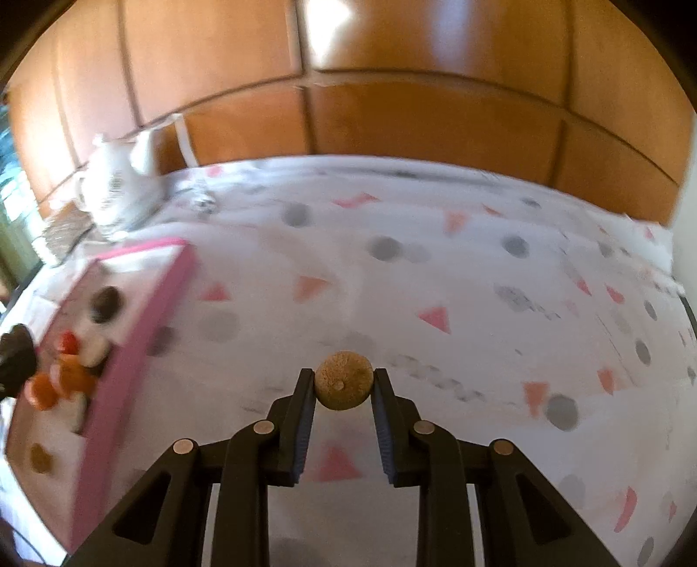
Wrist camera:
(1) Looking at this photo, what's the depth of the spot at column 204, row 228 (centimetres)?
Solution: ~27 centimetres
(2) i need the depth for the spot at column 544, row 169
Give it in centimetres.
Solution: ~28 centimetres
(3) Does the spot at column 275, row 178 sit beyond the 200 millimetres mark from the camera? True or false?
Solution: True
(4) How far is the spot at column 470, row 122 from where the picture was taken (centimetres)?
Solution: ~28 centimetres
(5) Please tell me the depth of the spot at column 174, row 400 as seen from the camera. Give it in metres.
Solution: ~0.15 metres
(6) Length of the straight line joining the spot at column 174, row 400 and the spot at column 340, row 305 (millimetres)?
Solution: ~141 millimetres
